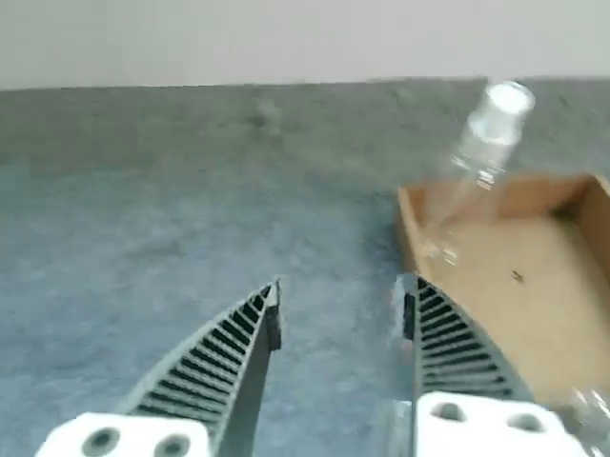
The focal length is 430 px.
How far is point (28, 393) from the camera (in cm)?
26.4
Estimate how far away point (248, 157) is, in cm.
38.0
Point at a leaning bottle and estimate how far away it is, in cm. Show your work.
Position in the image: (481, 143)
Edge pixels: (446, 156), (500, 183)
Size in the image = sqrt((500 - 446)^2 + (183 - 156)^2) = 60 px
Physical size ≈ 3.4 cm
Depth = focal length * physical size / size in the image = 430 * 3.4 / 60 = 24.4 cm
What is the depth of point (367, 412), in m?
0.259
